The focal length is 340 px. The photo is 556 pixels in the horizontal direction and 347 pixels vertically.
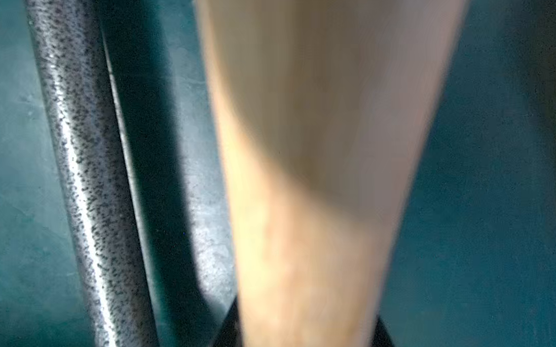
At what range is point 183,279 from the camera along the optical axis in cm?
17.3

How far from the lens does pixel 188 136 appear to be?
154 mm

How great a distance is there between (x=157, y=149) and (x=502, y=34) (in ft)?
0.524

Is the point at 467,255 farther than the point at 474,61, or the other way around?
the point at 467,255

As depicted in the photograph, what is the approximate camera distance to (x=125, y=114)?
0.498 ft

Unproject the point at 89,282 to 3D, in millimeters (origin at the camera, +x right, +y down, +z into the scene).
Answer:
(-71, 37, 137)

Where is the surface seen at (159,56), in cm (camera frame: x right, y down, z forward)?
(-5.1, -4.8, 14.4)

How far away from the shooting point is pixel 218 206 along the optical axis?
0.532ft

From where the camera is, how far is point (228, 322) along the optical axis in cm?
9.4

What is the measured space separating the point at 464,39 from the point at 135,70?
144 millimetres

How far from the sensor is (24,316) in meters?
0.178

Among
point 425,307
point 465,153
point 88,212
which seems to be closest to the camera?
point 88,212

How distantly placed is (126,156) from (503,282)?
7.39 inches

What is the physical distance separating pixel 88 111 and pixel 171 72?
0.036 m

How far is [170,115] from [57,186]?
0.060 m

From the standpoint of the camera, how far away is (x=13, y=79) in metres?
0.148

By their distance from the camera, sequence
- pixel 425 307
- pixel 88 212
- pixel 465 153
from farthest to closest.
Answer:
pixel 425 307, pixel 465 153, pixel 88 212

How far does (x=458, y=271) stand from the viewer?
0.169 m

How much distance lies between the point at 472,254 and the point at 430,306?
32 millimetres

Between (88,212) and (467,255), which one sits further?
(467,255)

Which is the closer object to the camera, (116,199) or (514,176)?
(116,199)

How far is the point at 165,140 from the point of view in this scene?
0.154 m

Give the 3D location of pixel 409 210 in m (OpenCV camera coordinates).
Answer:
(0.062, 0.016, 0.161)
